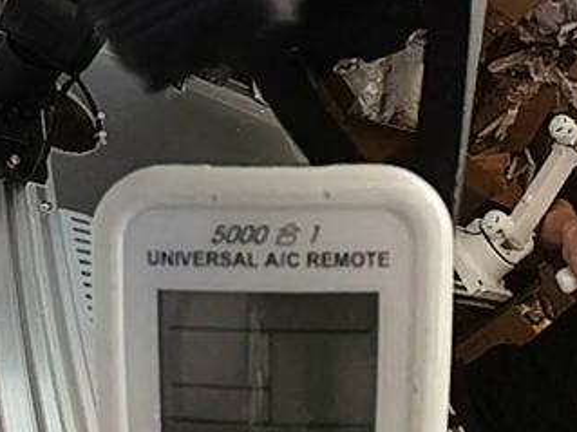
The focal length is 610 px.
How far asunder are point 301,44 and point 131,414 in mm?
98

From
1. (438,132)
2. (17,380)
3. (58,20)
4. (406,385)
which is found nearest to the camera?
(406,385)

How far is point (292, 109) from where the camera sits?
138 millimetres

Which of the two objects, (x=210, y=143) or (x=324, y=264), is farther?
(x=210, y=143)

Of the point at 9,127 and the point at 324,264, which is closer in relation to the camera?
the point at 324,264

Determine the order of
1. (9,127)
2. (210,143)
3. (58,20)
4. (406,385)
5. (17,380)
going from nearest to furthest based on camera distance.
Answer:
(406,385) → (17,380) → (58,20) → (9,127) → (210,143)

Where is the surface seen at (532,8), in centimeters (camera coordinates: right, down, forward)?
(127.4, -105.3, 286.4)

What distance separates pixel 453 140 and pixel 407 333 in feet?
0.178

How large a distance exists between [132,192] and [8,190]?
0.433 m

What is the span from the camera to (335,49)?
14.2 cm

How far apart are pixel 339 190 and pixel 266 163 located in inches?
29.01

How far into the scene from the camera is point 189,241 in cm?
7.8

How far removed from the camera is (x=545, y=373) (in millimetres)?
902

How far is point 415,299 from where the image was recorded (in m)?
0.078

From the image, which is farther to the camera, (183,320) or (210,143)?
(210,143)

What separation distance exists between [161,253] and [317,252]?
0.020m

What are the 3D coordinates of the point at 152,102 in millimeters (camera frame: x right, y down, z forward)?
(-162, -135, 708)

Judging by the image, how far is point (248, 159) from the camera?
0.780 metres

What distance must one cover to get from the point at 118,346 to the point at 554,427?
3.096 feet

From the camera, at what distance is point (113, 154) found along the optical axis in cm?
58.9

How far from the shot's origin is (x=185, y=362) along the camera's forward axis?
0.078 m

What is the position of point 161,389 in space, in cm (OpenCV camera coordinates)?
(-1.7, 2.3, 7.9)

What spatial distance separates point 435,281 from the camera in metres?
0.078
